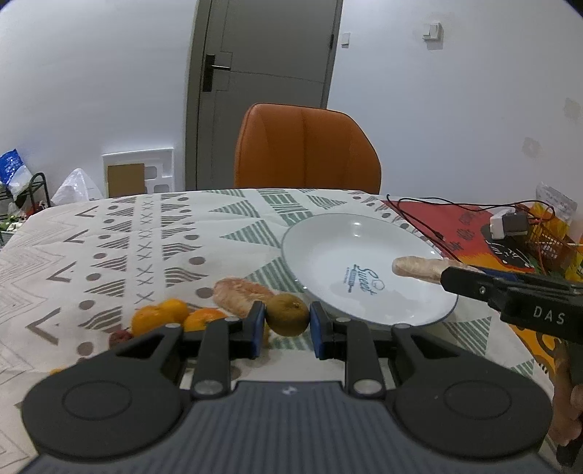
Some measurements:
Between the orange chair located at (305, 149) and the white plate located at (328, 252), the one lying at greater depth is the orange chair.
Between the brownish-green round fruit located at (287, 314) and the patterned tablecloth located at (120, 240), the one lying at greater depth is the patterned tablecloth.
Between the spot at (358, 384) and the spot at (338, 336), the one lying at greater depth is the spot at (338, 336).
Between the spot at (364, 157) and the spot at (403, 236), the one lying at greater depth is the spot at (364, 157).
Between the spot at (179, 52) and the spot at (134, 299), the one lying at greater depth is the spot at (179, 52).
